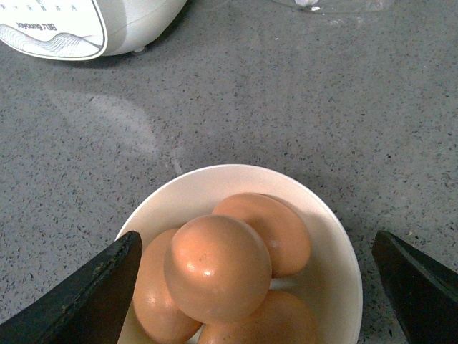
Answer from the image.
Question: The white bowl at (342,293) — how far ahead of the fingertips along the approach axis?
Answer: 0.5 centimeters

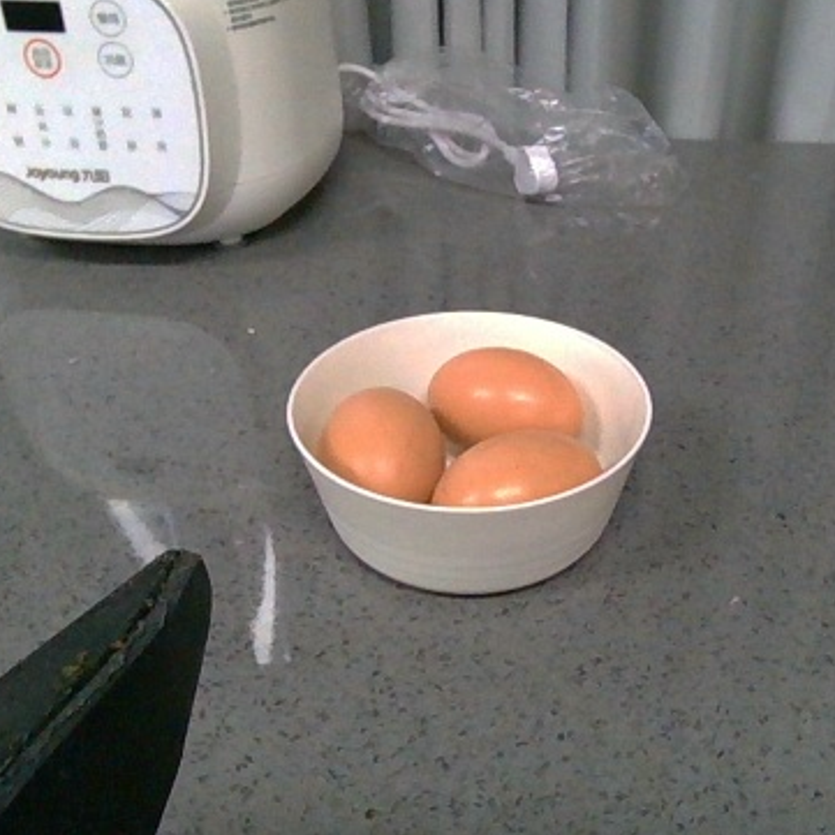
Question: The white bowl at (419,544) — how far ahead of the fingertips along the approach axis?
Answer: 13.0 centimeters

